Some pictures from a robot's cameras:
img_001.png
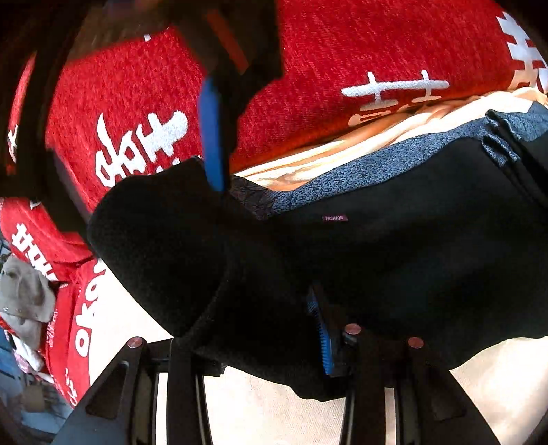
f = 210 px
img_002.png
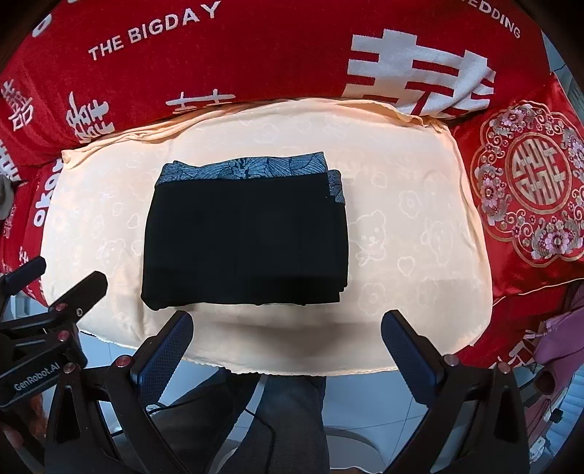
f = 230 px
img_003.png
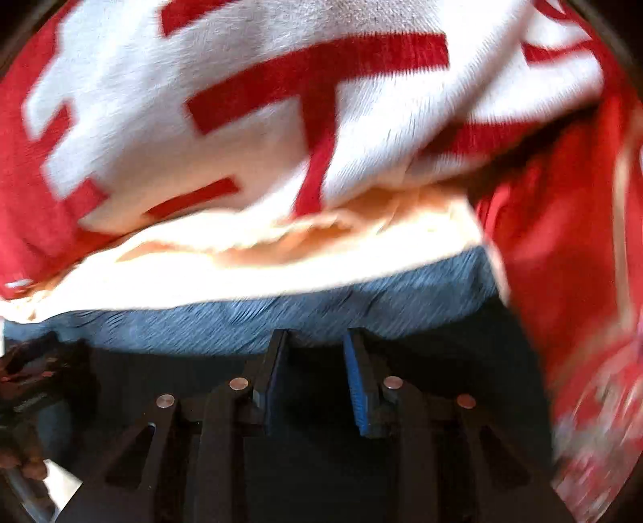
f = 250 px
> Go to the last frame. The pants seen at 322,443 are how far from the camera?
About 101 millimeters.
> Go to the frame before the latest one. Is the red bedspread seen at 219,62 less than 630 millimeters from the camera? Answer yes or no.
Yes
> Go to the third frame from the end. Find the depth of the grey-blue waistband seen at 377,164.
Roughly 190 millimeters from the viewpoint.
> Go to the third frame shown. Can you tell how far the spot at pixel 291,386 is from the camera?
115 millimeters, roughly.
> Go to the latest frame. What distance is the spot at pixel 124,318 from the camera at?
About 139 millimeters from the camera.
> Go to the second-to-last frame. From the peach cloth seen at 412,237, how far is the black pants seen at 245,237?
About 280 millimeters apart.
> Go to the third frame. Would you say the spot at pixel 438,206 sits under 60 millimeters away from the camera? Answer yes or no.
No
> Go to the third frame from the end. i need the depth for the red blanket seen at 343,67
Its depth is about 177 millimeters.
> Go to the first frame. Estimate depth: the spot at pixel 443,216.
The depth is 143 millimeters.
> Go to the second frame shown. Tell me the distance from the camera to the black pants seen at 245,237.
That's 279 millimeters.
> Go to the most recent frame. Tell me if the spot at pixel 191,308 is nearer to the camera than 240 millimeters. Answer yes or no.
Yes
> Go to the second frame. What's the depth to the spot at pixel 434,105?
The camera is 323 millimeters from the spot at pixel 434,105.
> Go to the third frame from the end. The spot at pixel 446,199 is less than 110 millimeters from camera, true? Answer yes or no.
No
